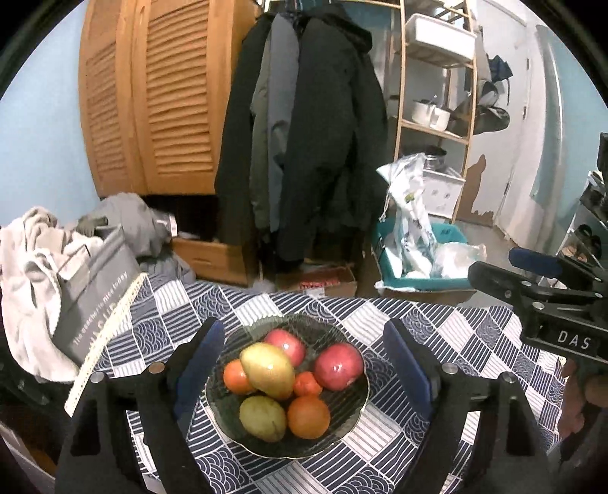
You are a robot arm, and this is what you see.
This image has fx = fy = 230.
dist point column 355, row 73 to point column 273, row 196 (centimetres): 40.9
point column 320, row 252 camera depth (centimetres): 97.3
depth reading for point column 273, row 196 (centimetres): 58.1
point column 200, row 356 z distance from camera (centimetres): 8.5
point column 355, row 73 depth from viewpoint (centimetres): 46.0
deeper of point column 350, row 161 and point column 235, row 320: point column 350, row 161
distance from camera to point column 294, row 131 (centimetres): 48.1
